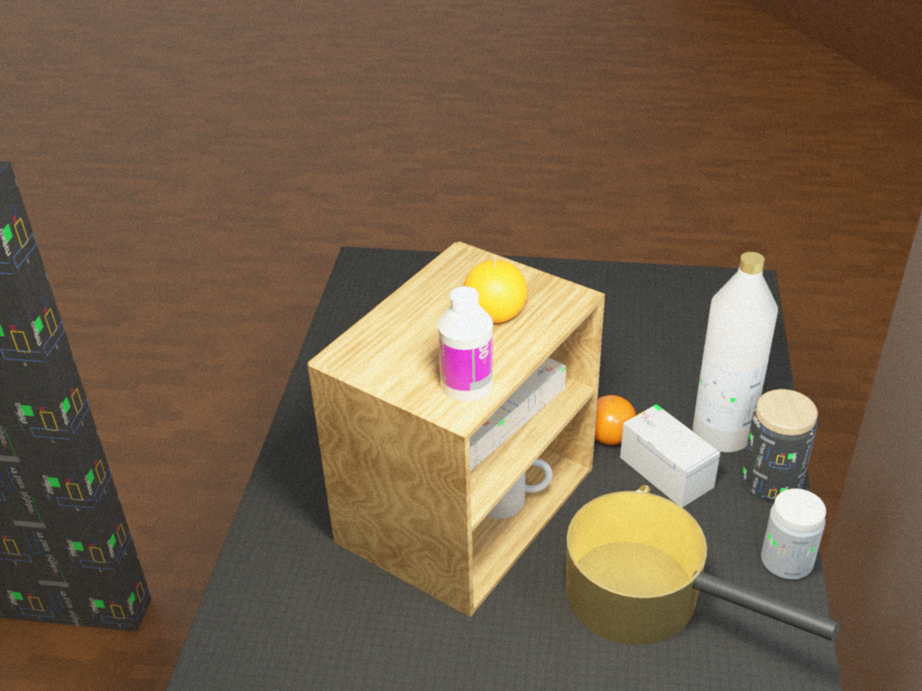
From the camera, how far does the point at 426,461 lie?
4.050ft

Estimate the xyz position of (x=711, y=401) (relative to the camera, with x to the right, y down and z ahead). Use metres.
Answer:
(0.356, 0.080, 1.540)

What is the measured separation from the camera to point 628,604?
1.28 metres

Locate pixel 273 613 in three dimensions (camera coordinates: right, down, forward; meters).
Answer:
(-0.239, 0.340, 1.377)

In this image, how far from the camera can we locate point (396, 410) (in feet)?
3.99

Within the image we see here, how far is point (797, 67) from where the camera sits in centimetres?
475.8

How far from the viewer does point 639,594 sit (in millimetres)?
1380

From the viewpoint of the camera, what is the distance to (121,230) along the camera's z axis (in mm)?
3854

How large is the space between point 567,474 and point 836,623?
453 mm

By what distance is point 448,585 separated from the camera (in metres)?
1.35

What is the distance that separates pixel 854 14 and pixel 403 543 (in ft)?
13.54

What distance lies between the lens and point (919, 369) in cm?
179.2

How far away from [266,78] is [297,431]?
3482 mm

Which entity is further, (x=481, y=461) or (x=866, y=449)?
(x=866, y=449)

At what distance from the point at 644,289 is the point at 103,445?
174.8 centimetres

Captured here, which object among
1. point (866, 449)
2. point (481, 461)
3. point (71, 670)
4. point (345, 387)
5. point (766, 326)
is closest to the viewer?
point (345, 387)

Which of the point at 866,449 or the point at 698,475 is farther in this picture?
the point at 866,449
